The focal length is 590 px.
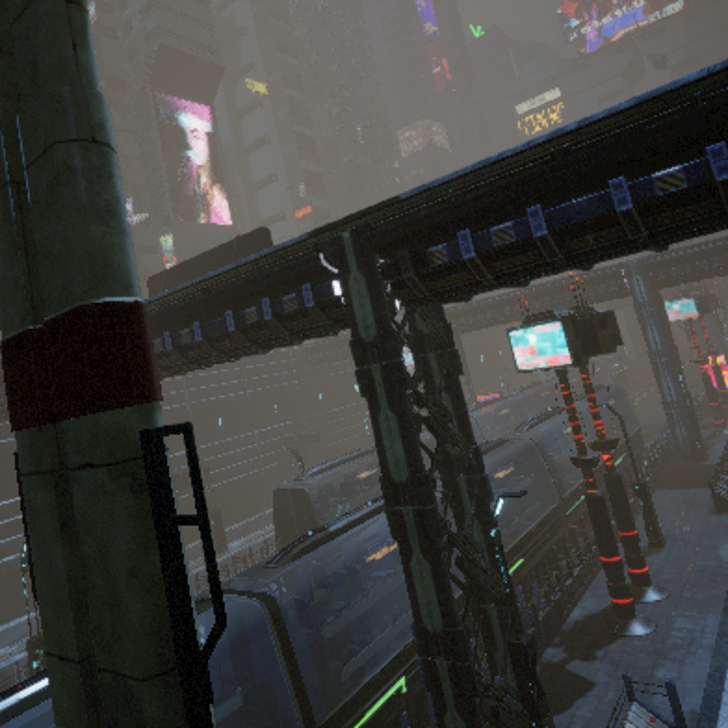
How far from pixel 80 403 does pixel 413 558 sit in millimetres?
8844

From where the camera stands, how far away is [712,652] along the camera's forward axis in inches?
703

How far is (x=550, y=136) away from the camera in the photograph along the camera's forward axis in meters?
9.70

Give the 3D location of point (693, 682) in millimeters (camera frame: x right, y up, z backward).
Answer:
(7809, -7577, -16672)

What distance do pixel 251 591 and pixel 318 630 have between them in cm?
205

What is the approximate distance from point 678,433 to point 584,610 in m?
20.2

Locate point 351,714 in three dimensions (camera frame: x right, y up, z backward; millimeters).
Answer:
(-403, -7545, -14004)

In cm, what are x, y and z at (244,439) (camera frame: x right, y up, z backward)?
(-933, -549, -4509)

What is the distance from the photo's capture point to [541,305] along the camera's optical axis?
1635 inches

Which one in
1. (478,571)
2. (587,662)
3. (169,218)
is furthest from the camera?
(169,218)

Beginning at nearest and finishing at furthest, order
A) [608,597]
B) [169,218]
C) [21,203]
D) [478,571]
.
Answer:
1. [21,203]
2. [478,571]
3. [608,597]
4. [169,218]

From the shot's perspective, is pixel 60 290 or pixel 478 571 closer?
pixel 60 290

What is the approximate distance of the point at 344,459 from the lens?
2799cm

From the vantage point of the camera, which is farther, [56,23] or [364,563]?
[364,563]

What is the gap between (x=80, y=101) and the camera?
5.85m

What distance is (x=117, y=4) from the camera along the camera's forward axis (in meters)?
57.9

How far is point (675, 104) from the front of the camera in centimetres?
982

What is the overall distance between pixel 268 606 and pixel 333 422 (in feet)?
134

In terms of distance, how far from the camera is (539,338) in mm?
19555

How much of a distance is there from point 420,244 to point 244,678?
394 inches

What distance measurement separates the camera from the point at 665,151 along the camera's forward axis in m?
9.61

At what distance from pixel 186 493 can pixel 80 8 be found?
1469 inches

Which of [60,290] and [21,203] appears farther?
[21,203]
